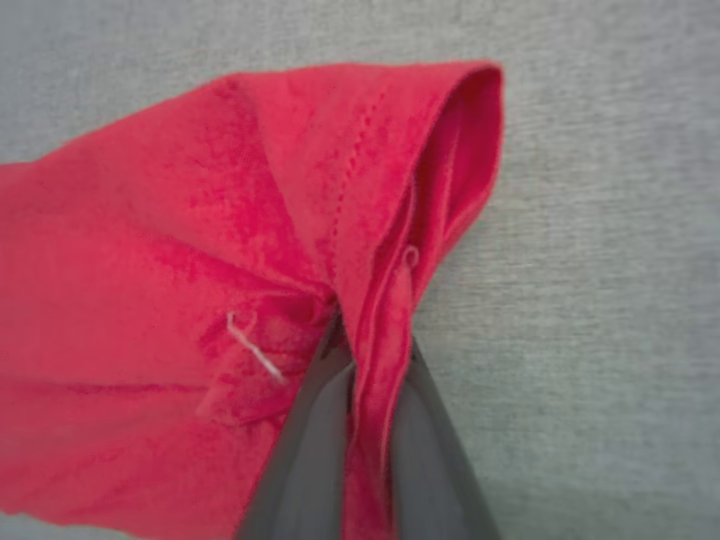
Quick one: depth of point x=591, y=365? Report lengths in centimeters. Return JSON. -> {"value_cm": 9.1}
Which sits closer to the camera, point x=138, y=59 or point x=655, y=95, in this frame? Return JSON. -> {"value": "point x=655, y=95"}
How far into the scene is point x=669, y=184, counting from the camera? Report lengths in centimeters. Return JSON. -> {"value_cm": 8.8}
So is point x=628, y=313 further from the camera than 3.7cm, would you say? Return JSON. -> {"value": true}
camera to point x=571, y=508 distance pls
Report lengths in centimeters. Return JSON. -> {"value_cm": 9.1}
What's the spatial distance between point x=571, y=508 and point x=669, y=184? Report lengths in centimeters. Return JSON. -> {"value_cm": 8.3}
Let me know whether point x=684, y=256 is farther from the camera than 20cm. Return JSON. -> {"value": false}
